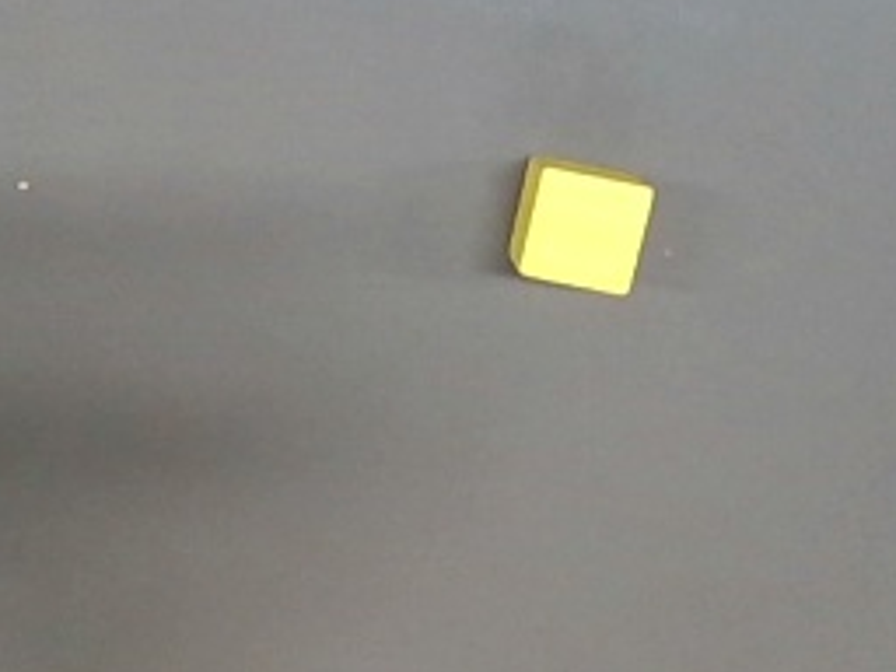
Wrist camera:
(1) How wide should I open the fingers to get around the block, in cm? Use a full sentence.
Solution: For the block, the width is 5.3 centimetres.
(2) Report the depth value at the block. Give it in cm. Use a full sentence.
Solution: The scene depth at the block is 58.8 centimetres.
